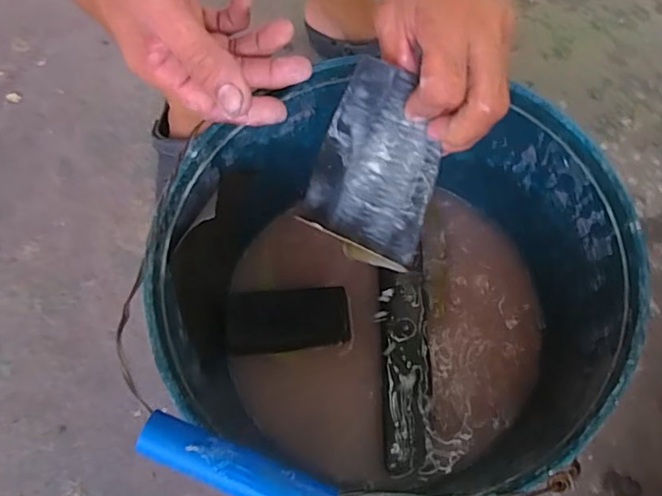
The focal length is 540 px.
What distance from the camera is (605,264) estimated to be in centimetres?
35.4

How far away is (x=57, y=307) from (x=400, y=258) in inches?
20.17

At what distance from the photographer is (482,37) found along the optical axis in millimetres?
274

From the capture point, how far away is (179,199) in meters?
0.36

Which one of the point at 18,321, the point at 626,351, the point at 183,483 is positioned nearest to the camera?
the point at 626,351

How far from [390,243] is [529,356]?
0.664 feet

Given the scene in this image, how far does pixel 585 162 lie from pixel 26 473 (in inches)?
24.79

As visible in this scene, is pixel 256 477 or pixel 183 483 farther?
pixel 183 483

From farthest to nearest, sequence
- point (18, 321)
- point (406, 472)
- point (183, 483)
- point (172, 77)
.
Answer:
point (18, 321), point (183, 483), point (406, 472), point (172, 77)

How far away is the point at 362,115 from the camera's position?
0.32 m

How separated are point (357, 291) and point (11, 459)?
437mm

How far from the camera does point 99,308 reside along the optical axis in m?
0.66

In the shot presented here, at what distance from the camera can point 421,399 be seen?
17.30 inches

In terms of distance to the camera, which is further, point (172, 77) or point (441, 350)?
point (441, 350)

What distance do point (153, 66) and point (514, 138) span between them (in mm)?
259

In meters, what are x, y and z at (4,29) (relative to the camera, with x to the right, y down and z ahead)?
(-0.496, -0.333, 0.848)

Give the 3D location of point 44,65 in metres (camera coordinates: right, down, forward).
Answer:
(-0.425, -0.272, 0.825)

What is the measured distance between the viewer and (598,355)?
33.5cm

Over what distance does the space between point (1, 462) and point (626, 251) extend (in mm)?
646

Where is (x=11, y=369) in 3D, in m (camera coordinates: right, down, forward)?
(-0.367, 0.140, 0.640)

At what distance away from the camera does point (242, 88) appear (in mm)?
298

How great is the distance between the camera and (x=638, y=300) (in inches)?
12.22

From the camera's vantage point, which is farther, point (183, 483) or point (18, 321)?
point (18, 321)
